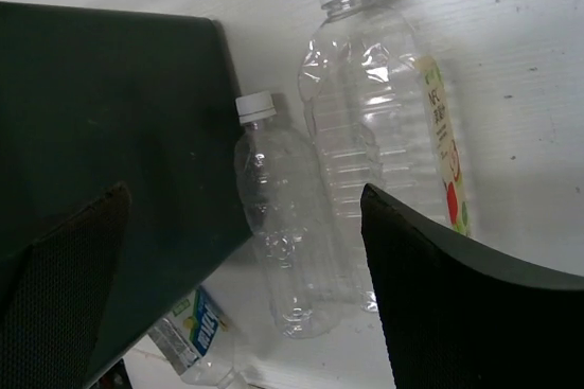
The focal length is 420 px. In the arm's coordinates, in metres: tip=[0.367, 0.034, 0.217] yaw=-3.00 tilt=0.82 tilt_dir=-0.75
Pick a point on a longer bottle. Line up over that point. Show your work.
Longer bottle: at (373, 93)
Spot straight below the gripper: (379, 119)
Offset right in the picture ≈ -0.005 m
Offset up in the picture ≈ 0.016 m
Picture right, in the arm's axes = (cos(yaw), sin(yaw)) = (cos(-3.00), sin(-3.00)) = (-0.990, -0.141)
Picture up, in the arm's axes = (-sin(yaw), cos(yaw)) = (0.141, -0.990)
Move = offset right × picture right + offset up × picture up = -0.005 × (-0.990, -0.141) + 0.016 × (0.141, -0.990) = (0.007, -0.015) m
Goal = tip + move = (0.367, 0.034) + (0.007, -0.015) = (0.374, 0.019) m
Distance to move = √(0.007² + (-0.015)²) = 0.017 m
Lined up before the move (within 0.02 m)? 0.017 < 0.02, so yes
